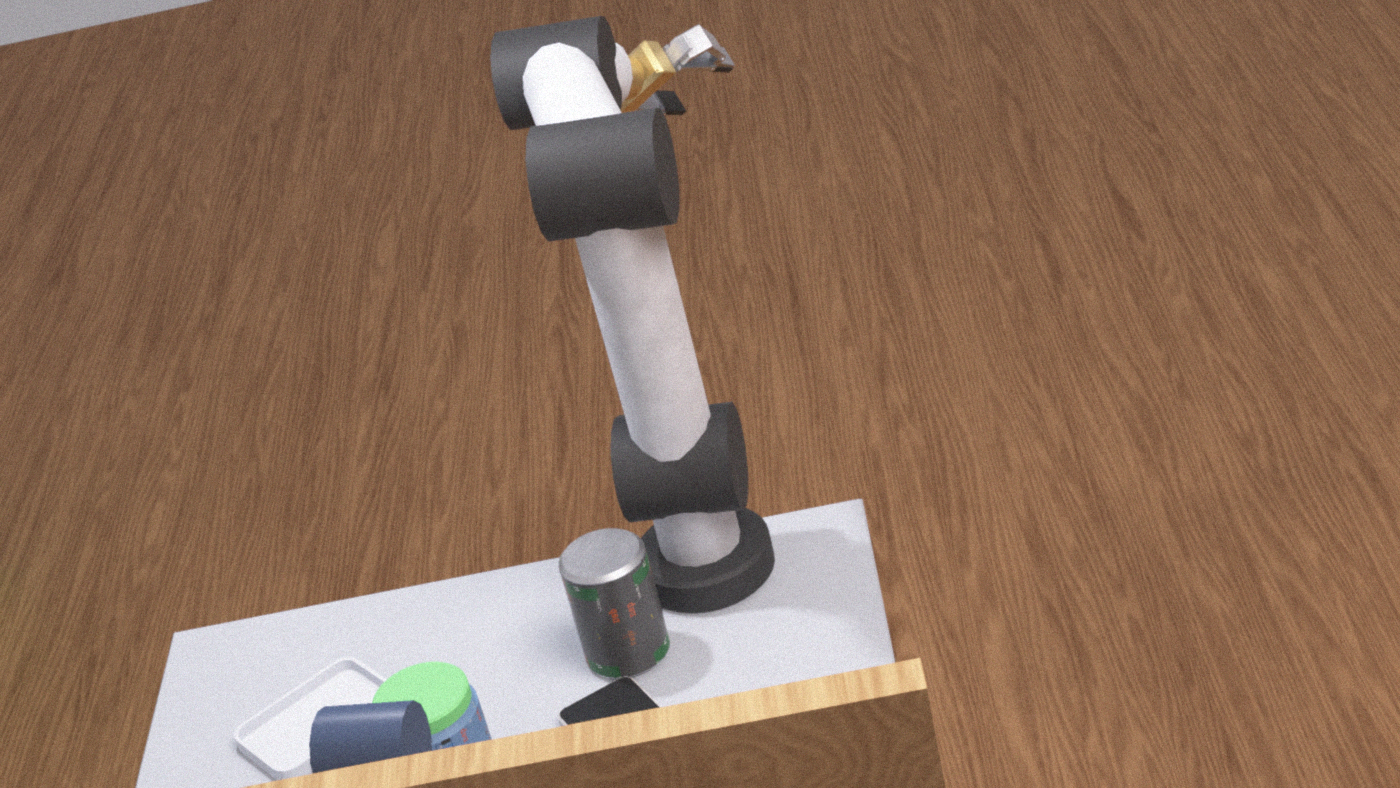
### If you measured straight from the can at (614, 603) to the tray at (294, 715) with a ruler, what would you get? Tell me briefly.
Taking depth into account, the can at (614, 603) and the tray at (294, 715) are 0.31 m apart.

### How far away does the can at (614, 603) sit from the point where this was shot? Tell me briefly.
In this image, the depth of the can at (614, 603) is roughly 1.80 m.

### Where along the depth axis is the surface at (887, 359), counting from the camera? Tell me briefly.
The range from the camera to the surface at (887, 359) is 3.75 m.

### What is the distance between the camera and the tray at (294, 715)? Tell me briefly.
Looking through the camera, the tray at (294, 715) is about 1.89 m away.

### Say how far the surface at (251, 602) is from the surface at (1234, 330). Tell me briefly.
The distance separating the surface at (251, 602) and the surface at (1234, 330) is roughly 1.67 m.

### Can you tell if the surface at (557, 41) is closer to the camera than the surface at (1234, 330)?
Yes

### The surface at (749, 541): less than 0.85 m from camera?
No

